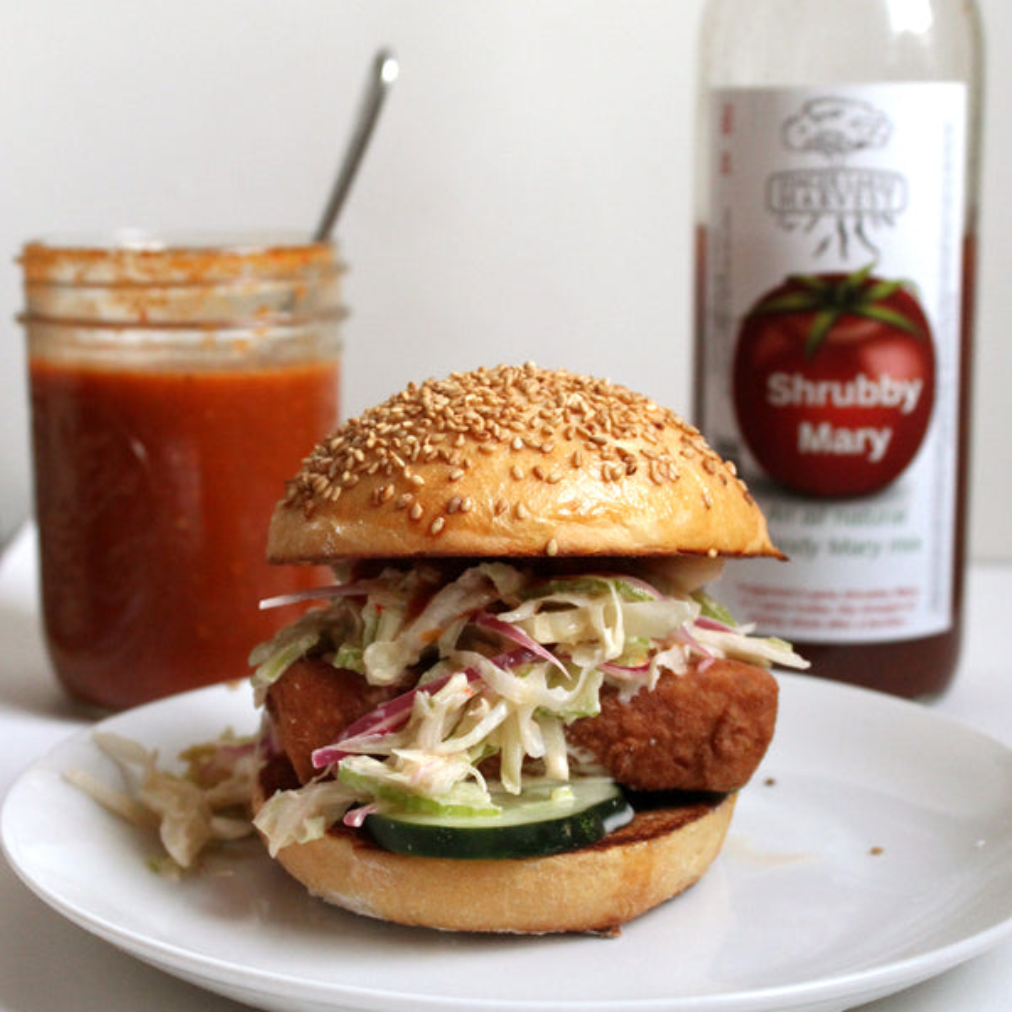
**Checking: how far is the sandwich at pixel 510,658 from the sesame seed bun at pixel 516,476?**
About 3.7 centimetres.

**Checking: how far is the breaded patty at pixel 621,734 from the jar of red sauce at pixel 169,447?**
About 18.2 centimetres.

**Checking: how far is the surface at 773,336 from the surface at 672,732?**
About 17.9 centimetres.

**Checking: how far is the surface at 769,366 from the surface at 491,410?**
About 15.9 centimetres.

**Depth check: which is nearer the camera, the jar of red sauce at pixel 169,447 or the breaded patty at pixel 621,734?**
The breaded patty.

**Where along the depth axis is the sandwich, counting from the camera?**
About 46.7 centimetres.

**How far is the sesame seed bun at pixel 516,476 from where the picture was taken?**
About 46.0 centimetres.

